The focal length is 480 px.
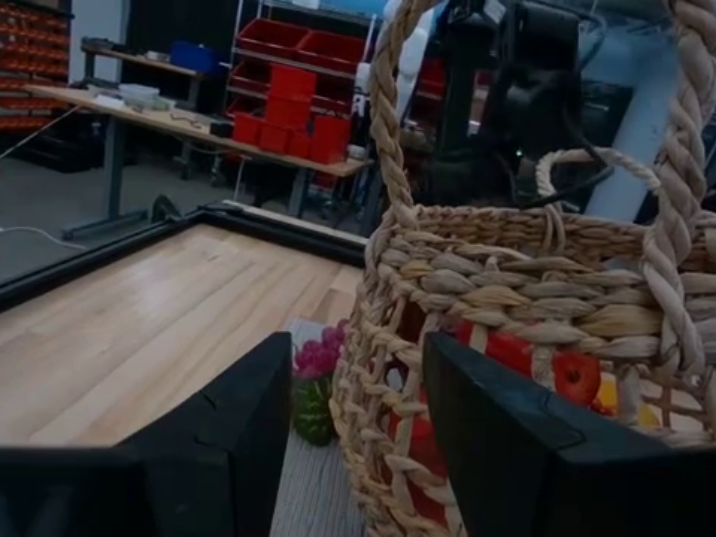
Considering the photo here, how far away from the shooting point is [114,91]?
288.2 cm

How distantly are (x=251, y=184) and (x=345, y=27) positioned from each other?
1.830 metres

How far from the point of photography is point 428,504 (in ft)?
0.627

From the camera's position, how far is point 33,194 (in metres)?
3.198

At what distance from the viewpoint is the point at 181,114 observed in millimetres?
2658

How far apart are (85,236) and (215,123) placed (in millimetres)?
1103

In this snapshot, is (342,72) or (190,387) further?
(342,72)

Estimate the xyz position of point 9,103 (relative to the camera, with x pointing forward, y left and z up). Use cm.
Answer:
(384.7, 295.0, 139.9)

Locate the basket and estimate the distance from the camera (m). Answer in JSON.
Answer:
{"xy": [555, 328], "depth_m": 0.171}

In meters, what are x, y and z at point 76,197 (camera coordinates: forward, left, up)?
(3.342, 2.040, 0.515)

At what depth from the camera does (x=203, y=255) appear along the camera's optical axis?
66.5cm

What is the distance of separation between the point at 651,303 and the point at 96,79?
15.662 ft

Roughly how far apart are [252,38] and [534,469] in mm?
4355

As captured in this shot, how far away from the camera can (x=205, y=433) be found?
0.195 ft

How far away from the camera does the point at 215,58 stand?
3.995m

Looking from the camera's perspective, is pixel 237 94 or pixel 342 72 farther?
pixel 237 94

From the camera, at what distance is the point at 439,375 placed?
0.096m

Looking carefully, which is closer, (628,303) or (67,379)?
(628,303)
